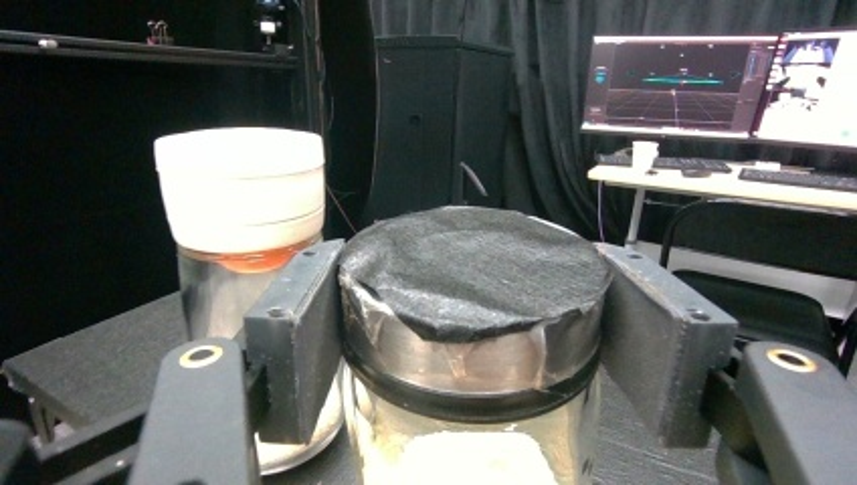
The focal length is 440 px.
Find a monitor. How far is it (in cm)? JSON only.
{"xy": [674, 85], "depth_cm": 160.6}
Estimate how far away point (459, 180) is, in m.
1.68
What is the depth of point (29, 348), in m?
0.99
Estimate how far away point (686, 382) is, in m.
0.07
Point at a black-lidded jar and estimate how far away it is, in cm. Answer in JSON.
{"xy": [478, 399], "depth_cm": 6.5}
